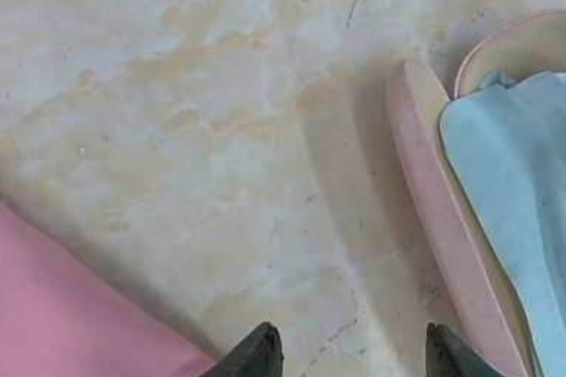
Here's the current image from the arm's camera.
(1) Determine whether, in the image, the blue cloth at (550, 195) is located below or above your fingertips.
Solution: Above.
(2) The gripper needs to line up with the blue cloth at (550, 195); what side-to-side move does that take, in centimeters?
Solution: 7.8 cm to the right.
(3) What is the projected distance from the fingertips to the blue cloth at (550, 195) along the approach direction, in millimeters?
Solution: Approximately 88 mm.
